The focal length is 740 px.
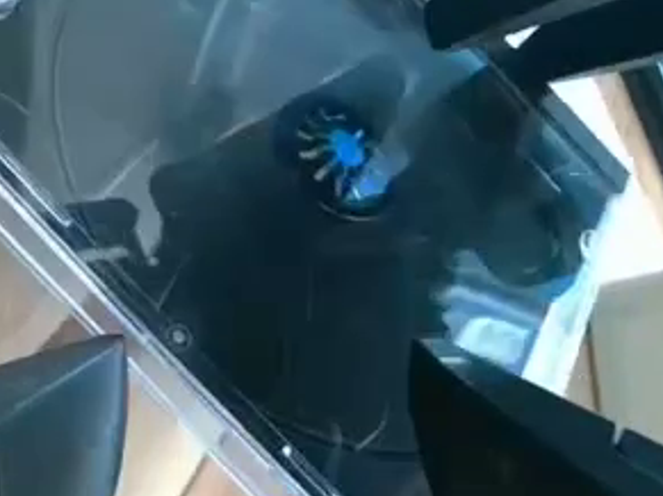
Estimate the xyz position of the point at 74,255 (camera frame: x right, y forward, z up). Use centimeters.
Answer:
(-3.6, 9.9, -0.1)

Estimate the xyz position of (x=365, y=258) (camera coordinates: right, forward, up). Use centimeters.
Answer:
(0.5, 13.4, -0.2)

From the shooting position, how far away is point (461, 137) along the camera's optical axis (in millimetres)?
163

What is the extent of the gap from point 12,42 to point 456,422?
81 millimetres

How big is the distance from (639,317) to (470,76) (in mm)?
194

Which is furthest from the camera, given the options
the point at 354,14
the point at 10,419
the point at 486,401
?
the point at 354,14

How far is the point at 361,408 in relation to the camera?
121 mm

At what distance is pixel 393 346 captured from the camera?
0.130 meters

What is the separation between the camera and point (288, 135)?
5.16 inches

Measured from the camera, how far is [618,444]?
0.251ft

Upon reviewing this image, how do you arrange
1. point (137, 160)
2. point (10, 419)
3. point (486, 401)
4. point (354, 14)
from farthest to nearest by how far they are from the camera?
point (354, 14), point (137, 160), point (486, 401), point (10, 419)

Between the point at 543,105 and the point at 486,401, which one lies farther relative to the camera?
the point at 543,105

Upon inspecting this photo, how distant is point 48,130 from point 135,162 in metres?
0.014

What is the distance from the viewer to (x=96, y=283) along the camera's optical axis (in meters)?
0.101

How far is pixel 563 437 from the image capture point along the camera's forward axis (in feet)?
0.253

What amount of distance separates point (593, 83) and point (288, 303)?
0.345 m

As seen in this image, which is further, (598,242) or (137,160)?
(598,242)

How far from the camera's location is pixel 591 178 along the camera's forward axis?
0.190 m

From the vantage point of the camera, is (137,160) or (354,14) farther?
(354,14)

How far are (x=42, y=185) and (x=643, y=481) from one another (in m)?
0.079

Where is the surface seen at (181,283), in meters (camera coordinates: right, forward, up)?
(-0.023, 0.109, -0.005)

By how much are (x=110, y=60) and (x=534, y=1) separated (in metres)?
0.087

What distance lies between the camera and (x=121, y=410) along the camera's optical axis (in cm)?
9.6
